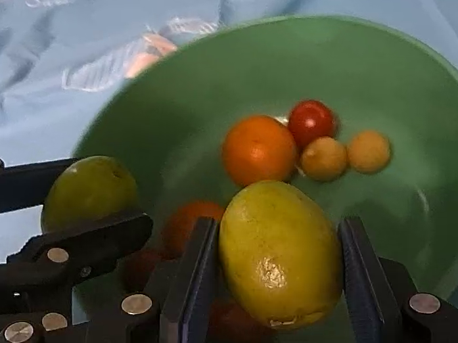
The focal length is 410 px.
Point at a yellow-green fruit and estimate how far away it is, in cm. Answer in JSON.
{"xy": [280, 246], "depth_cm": 10.0}
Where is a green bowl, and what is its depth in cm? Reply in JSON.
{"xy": [426, 207], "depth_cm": 20.5}
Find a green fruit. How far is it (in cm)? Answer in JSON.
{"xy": [97, 187], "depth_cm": 14.1}
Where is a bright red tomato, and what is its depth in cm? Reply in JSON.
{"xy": [313, 121], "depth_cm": 24.9}
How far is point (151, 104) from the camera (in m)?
0.24
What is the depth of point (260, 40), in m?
0.25
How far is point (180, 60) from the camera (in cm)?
24.1
